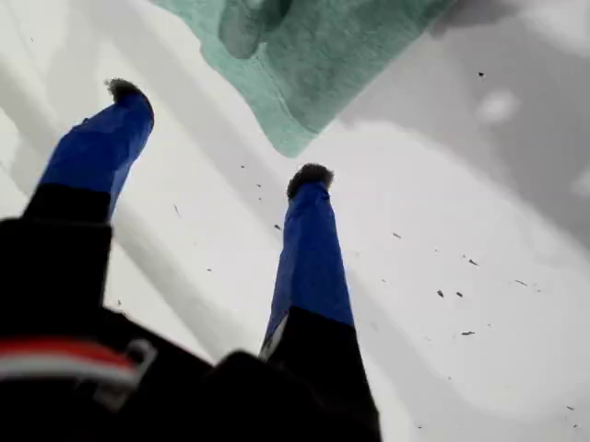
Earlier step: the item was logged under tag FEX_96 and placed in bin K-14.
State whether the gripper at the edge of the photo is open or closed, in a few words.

It is open.

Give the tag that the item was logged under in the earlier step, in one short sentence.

The item was logged under tag FEX_96.

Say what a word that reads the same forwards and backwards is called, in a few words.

It is called a palindrome.

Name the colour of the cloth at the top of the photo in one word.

Green

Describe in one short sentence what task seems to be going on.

The robot seems to be handling a piece of fabric on a white surface.

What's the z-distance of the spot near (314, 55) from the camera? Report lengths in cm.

19.4 centimeters

